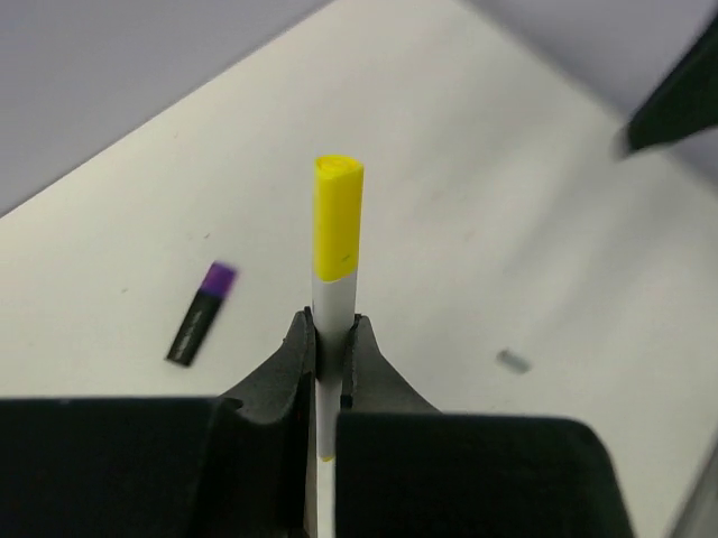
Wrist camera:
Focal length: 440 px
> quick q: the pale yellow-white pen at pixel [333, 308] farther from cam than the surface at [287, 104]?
no
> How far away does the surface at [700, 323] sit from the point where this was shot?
approximately 20.2 in
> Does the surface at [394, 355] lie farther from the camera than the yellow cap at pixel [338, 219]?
yes
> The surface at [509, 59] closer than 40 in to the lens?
yes
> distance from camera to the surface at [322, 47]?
approximately 22.8 in
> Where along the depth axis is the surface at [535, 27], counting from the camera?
approximately 25.4 in
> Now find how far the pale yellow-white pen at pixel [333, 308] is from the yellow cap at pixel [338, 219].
approximately 1.1 in
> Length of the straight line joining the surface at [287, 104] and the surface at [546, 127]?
approximately 13.5 in
